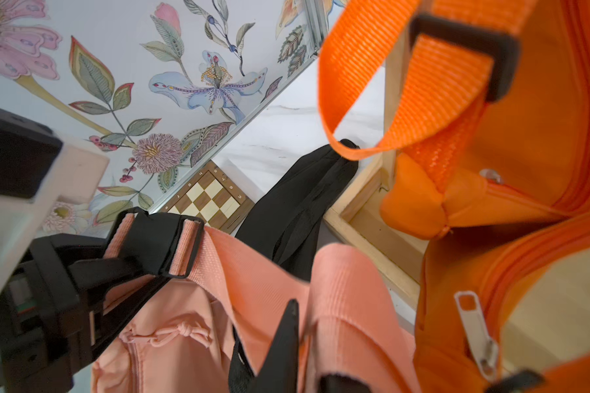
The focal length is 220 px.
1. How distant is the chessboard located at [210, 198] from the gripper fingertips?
30.3cm
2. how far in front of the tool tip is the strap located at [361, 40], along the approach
3.4cm
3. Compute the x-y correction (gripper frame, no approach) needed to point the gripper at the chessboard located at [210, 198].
15.7cm left, then 8.3cm down
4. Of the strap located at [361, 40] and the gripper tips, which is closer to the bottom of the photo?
the gripper tips
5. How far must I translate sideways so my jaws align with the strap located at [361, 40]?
2.0cm right
